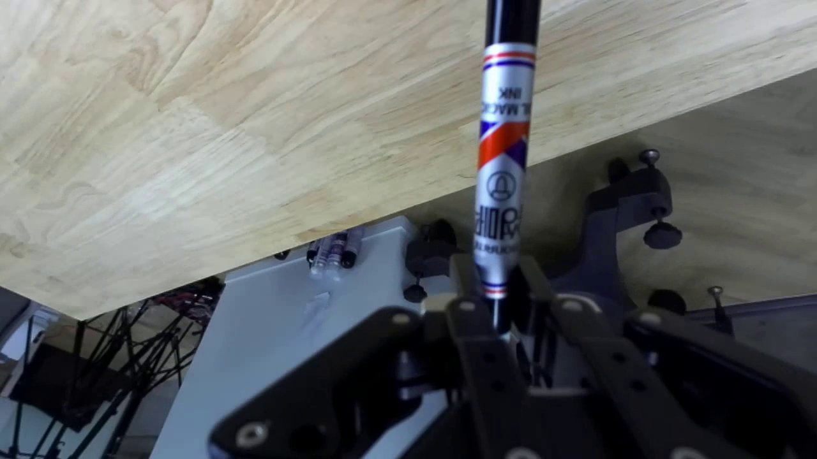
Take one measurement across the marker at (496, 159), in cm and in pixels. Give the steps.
Physical span ≈ 1.4 cm
Endpoints: (478, 158), (526, 162)
Span in pixels = sqrt((526 - 478)^2 + (162 - 158)^2) = 48 px
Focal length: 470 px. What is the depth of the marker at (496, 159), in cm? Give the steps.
Depth = focal length * physical span / span in pixels = 470 * 1.4 / 48 = 13.7 cm
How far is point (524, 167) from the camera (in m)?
0.146
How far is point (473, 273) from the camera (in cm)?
15.1
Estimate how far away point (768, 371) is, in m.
0.100
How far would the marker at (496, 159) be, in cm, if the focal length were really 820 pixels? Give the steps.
Depth = focal length * physical span / span in pixels = 820 * 1.4 / 48 = 23.9 cm
